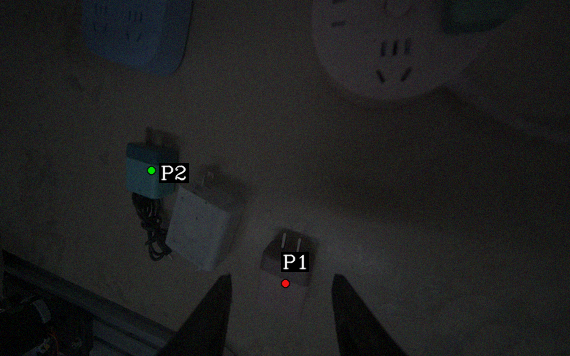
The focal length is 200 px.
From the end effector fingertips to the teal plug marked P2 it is 162 mm.
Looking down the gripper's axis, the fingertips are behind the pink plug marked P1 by 45 mm.
